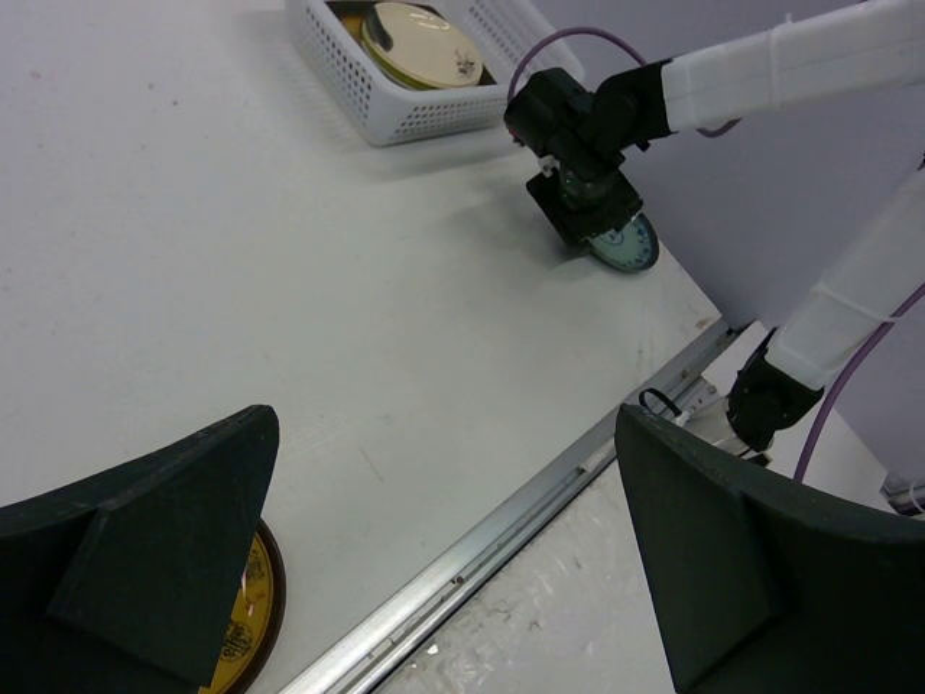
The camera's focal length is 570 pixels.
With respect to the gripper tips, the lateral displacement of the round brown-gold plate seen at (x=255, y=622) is 126 mm to the left.
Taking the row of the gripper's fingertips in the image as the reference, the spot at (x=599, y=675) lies below it.
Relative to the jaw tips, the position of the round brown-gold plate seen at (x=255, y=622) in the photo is lower.
